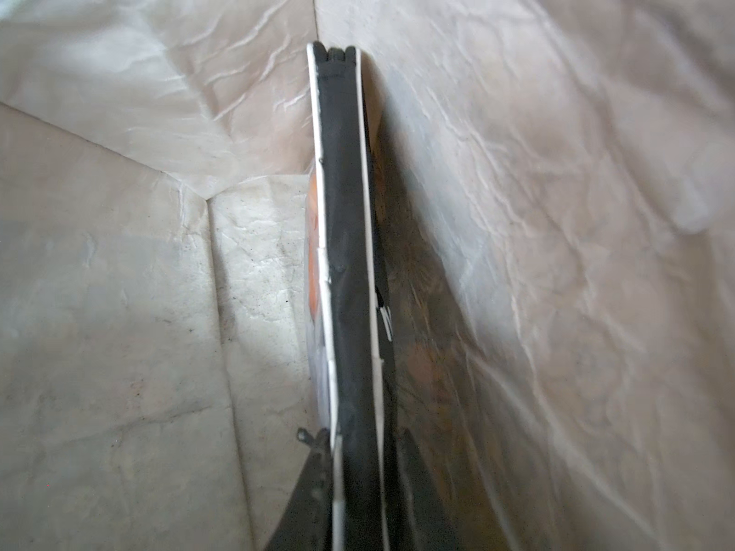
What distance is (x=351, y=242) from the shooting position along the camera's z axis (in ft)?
0.288

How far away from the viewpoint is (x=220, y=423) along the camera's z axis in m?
0.217

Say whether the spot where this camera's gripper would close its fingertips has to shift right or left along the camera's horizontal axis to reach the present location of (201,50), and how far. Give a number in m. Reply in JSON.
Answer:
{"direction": "left", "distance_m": 0.066}

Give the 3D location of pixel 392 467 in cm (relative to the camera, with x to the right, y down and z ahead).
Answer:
(0.6, 4.4, 7.6)

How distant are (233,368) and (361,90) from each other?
209 mm

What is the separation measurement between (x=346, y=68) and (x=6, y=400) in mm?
226

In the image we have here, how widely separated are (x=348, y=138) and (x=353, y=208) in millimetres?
20

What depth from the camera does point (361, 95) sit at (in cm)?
9.0

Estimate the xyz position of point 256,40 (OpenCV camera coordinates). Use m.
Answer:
(-0.045, -0.089, 0.124)

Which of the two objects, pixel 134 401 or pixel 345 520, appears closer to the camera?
pixel 345 520

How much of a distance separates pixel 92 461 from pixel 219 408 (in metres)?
0.068

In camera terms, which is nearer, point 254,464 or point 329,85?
point 329,85

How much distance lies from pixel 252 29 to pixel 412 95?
0.075 metres

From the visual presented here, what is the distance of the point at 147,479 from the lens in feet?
0.608

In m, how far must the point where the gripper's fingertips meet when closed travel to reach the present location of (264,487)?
0.165

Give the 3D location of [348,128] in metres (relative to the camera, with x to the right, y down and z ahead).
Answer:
(-0.005, -0.041, 0.091)

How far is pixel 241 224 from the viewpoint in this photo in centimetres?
25.7

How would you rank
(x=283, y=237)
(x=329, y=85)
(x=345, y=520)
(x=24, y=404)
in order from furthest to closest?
(x=283, y=237) > (x=24, y=404) > (x=329, y=85) > (x=345, y=520)

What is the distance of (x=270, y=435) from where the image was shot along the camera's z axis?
0.739 ft

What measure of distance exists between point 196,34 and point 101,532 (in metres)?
0.231

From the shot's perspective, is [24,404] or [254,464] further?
[254,464]

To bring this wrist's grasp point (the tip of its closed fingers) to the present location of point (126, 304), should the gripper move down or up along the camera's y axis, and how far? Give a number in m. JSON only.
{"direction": "up", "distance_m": 0.031}

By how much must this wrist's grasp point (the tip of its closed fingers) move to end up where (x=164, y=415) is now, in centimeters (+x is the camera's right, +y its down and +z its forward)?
(-13.3, 3.5, 10.7)

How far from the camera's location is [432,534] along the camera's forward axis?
5.7 centimetres

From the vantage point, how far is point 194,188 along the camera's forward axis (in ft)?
0.840

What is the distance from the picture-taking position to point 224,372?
23.1cm

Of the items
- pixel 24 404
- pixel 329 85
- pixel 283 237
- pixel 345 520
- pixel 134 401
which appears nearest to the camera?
pixel 345 520
